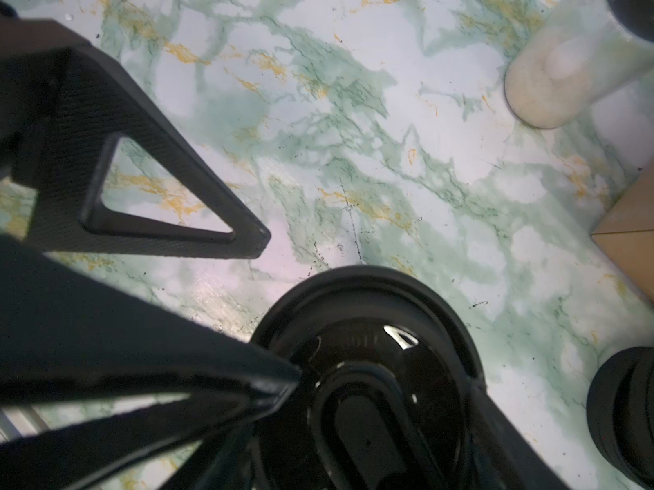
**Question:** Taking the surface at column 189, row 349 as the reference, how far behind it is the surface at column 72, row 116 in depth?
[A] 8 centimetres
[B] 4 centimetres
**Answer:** [B] 4 centimetres

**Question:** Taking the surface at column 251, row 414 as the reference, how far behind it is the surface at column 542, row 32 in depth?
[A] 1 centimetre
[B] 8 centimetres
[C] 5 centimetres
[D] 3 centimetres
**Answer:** [B] 8 centimetres

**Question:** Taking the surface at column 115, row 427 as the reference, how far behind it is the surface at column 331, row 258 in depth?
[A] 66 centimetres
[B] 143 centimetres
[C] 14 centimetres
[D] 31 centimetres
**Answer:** [C] 14 centimetres

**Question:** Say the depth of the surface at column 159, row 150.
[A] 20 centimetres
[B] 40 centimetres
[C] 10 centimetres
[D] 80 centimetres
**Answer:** [C] 10 centimetres

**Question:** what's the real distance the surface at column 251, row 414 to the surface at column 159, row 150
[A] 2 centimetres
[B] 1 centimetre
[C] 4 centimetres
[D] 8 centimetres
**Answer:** [D] 8 centimetres

